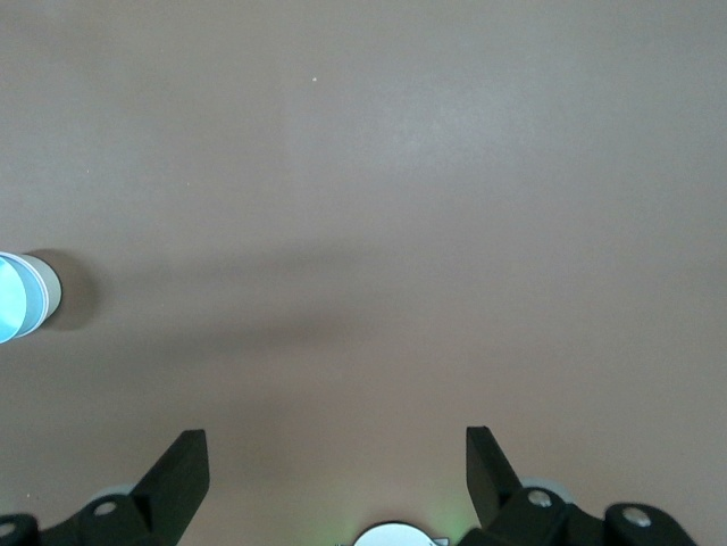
Input: Estimate depth: the spot at pixel (177,374). A rough figure will do.
Output: 67 centimetres
Input: Estimate depth: the spot at pixel (343,42). A rough figure will do.
Output: 57 centimetres
Input: Estimate depth: the spot at pixel (227,463). A rough figure will do.
Output: 70 centimetres
Input: Estimate depth: the spot at pixel (239,510). A rough figure will do.
Output: 71 centimetres
Input: Estimate depth: the spot at pixel (269,422). A rough figure will do.
Output: 68 centimetres
Input: Estimate depth: the spot at pixel (625,463). A rough figure will do.
Output: 69 centimetres
Input: Distance of the spot at pixel (707,270) from the lens? A rough figure will do.
Output: 62 centimetres
Input: In three-dimensional space, how far apart are the spot at pixel (343,42) and the spot at pixel (625,463)? A rough figure will do.
Output: 75 centimetres
